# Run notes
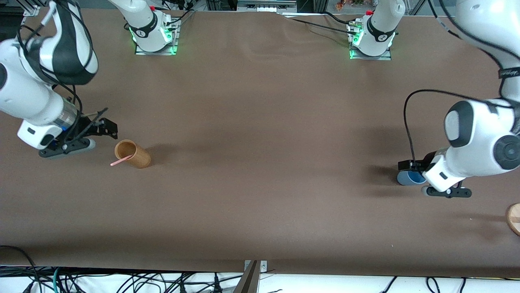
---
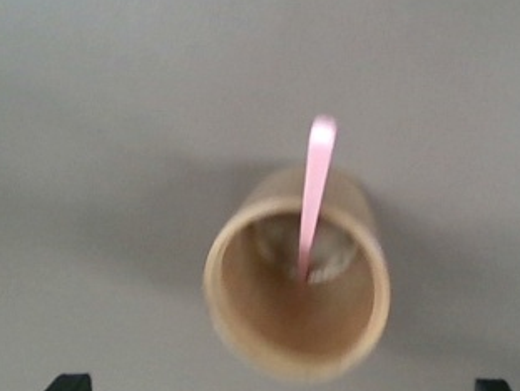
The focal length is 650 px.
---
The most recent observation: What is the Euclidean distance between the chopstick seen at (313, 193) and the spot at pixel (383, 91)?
17.3 centimetres
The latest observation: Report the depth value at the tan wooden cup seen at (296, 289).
38.4 centimetres
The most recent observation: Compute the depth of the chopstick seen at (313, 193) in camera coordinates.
23.6 centimetres
